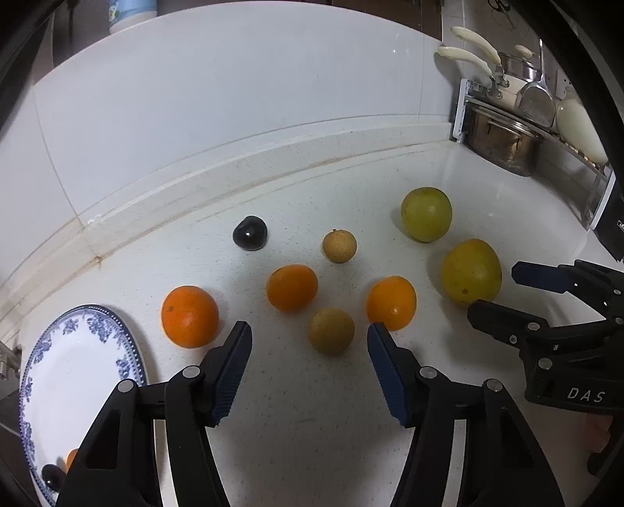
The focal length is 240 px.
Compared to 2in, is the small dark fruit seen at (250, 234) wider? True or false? False.
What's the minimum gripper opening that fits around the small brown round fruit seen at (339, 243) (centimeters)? roughly 2.6cm
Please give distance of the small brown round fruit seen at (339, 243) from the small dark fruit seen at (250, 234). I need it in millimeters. Roughly 72mm in a straight line.
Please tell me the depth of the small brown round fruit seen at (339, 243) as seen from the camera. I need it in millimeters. Approximately 176mm.
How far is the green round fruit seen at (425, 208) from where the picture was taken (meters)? Somewhere near 0.176m.
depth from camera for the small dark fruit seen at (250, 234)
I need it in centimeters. The depth is 19.1cm.
